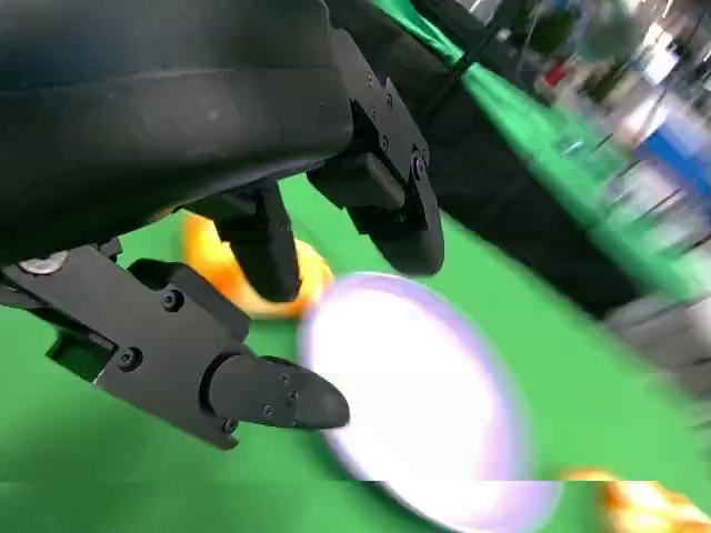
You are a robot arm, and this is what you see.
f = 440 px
Operator: Identify the one closer to the camera: the surface at [41, 493] or the surface at [304, 345]. Return JSON.
Robot: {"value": "surface at [41, 493]"}
Operator: The plate at [428, 400] vs the surface at [334, 221], which is nearer the lens? Return JSON.
Robot: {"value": "plate at [428, 400]"}
Operator: Please report the distance between the lens and the surface at [490, 435]. Report lengths in inches. Return JSON.
Robot: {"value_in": 13}
